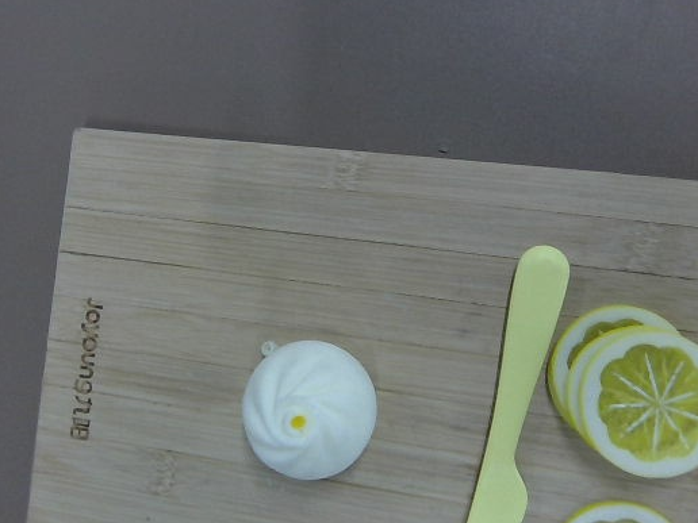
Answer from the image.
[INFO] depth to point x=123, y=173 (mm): 310
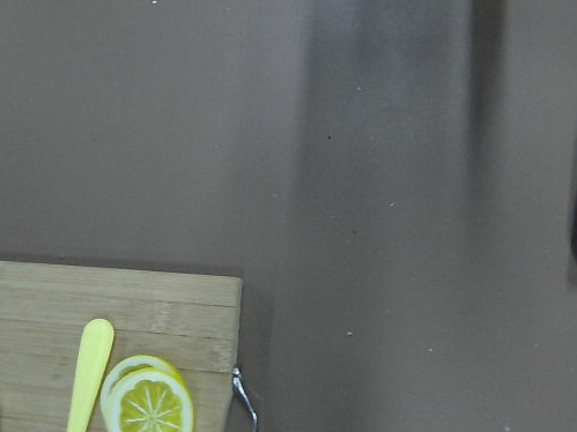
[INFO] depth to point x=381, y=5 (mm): 412
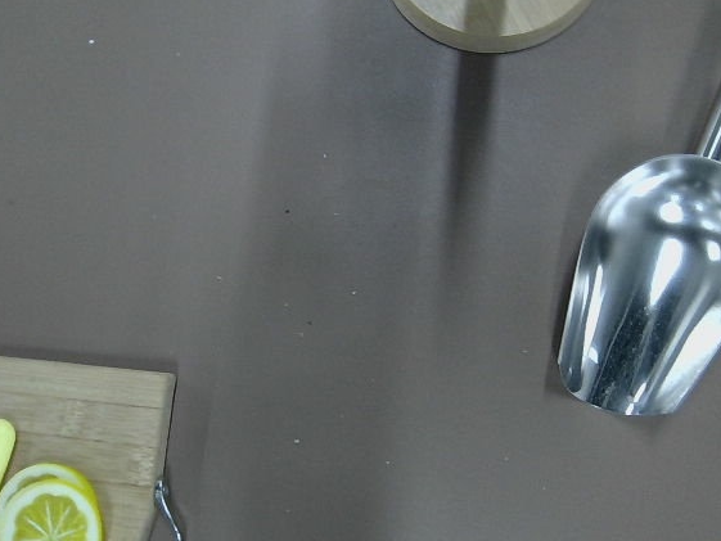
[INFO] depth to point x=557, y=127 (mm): 385
